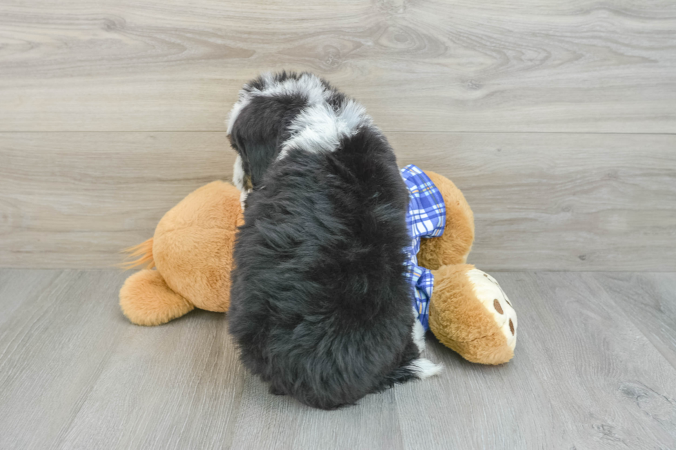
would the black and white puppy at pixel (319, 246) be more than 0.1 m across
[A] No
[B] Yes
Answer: B
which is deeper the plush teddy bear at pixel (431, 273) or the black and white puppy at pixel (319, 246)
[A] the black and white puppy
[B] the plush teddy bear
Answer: B
